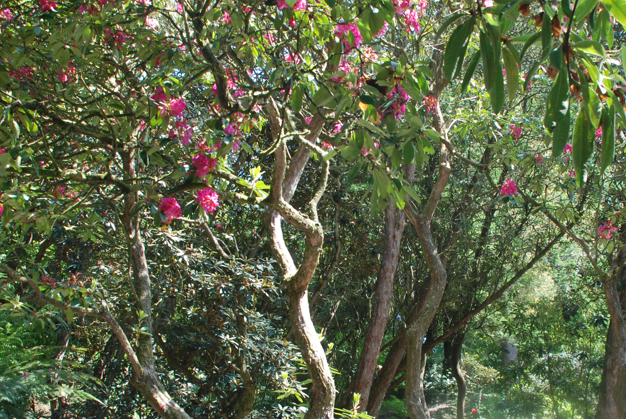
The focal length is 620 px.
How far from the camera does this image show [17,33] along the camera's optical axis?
9.87 feet

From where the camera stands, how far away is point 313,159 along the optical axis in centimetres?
611

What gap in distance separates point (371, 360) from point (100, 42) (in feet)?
11.3

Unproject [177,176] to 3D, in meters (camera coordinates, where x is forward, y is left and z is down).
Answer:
(2.42, 0.50, -0.12)

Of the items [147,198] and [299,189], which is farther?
[299,189]

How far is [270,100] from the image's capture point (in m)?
2.84

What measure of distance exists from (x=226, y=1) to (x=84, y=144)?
0.99 metres

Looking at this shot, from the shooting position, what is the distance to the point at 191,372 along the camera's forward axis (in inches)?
178

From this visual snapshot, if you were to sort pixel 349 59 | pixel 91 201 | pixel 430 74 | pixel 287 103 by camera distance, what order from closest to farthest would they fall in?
pixel 430 74 < pixel 287 103 < pixel 349 59 < pixel 91 201

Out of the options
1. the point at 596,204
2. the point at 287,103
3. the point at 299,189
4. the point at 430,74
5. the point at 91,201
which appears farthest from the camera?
the point at 299,189

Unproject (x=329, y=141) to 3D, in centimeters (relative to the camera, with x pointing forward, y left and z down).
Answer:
(231, -7, -25)

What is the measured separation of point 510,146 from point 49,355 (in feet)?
10.6

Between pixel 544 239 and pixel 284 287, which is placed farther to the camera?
pixel 544 239

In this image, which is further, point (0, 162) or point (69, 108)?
point (69, 108)

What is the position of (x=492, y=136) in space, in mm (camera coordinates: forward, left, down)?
(3896, -1155, -470)

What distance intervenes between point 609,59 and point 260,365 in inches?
141

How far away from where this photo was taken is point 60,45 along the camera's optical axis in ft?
8.28

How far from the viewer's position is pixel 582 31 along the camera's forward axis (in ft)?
3.50

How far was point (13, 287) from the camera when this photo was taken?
328 cm

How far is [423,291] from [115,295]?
3.83 m

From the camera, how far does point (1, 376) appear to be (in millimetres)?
3755

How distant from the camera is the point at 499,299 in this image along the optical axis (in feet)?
26.6

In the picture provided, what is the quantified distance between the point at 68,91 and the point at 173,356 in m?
2.35
